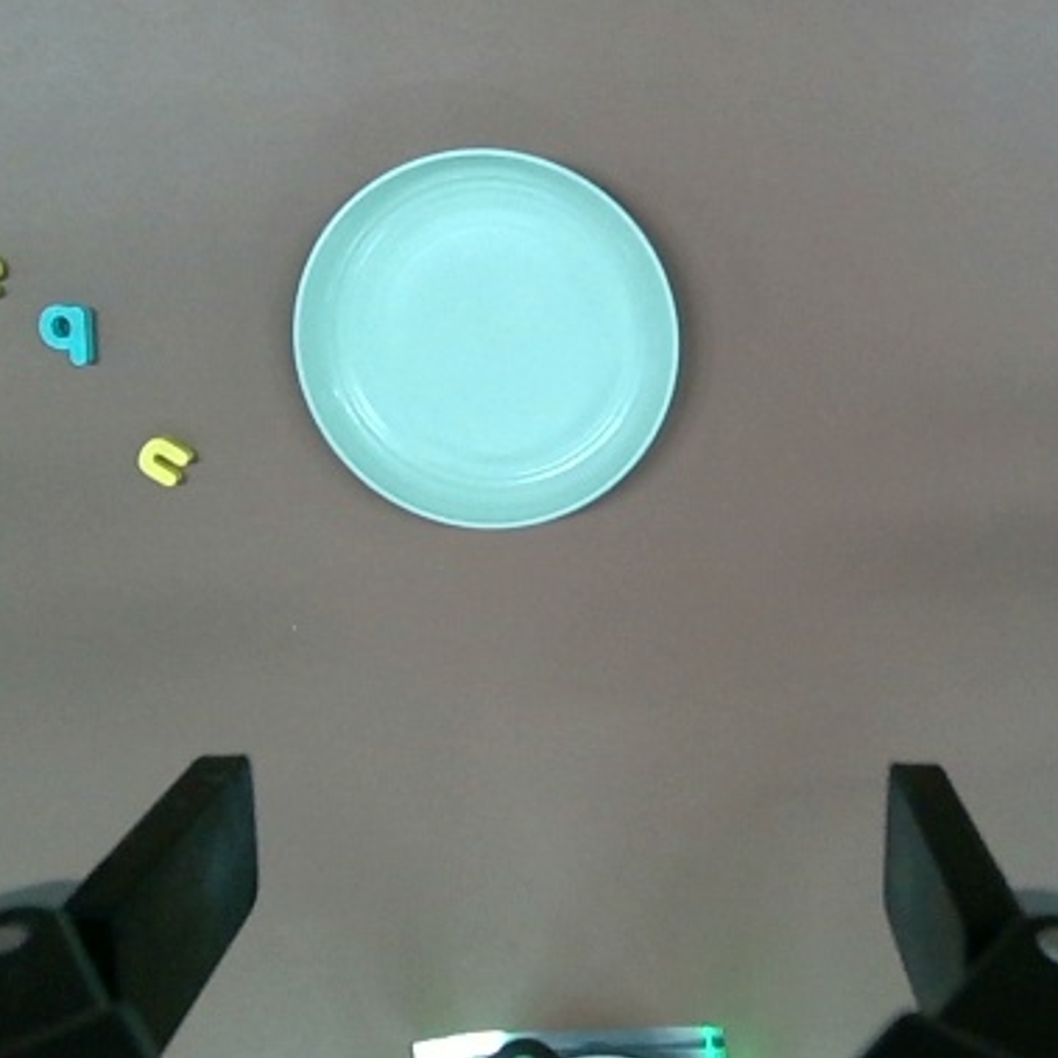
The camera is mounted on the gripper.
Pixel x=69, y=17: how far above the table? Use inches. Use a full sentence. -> Relative to the table, the height of pixel x=69, y=17 is 0.0 inches.
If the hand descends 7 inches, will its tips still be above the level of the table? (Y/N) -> Y
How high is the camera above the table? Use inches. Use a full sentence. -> The camera is 22.6 inches above the table.
